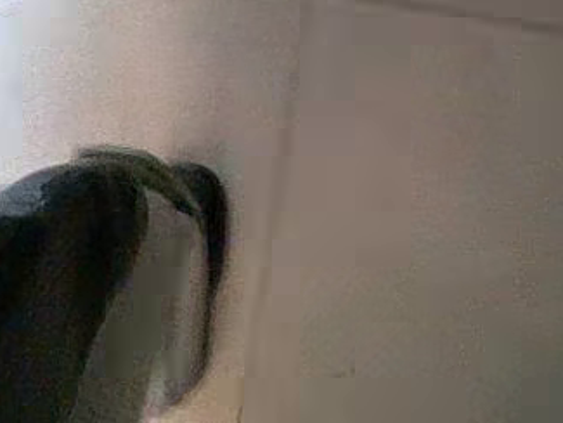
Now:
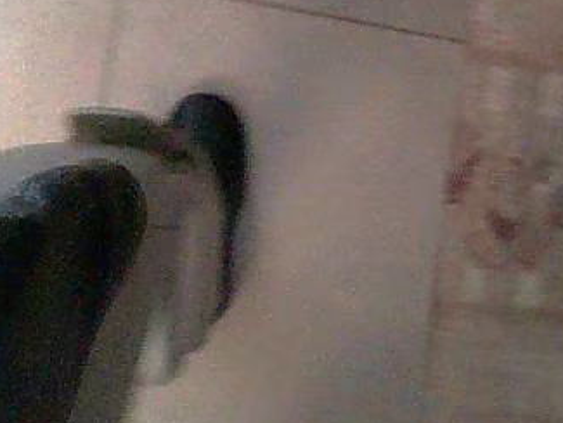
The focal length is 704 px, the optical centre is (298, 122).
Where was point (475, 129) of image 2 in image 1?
out of view
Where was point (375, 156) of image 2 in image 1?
[561, 162]
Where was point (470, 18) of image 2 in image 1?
out of view
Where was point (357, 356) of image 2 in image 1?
[546, 365]
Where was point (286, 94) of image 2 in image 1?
[472, 101]
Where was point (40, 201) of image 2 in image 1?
on the gripper
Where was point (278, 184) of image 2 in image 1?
[464, 192]
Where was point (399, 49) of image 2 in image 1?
out of view
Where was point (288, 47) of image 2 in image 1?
[473, 54]
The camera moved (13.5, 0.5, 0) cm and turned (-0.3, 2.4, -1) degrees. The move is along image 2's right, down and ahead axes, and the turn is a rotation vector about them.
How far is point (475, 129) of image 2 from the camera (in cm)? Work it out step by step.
Same point in image 1: out of view, so can't triangulate
Depth ≈ 62.1 cm
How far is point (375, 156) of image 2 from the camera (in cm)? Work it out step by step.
Same point in image 1: (561, 162)
Lens distortion: small
Without the rotation = (561, 162) rotated by (0.3, -2.4, 1) degrees = (527, 162)
Disparity in x = 527 − 375 = 152 px
Pixels from centre = 527 − 298 = 229 px
Depth = (focal length × move right − pixels from centre × move ahead) / disparity = (704 × 13.5 − 229 × 0) / 152 = (9504 − 0) / 152 = 9504 / 152 = 62.5 cm
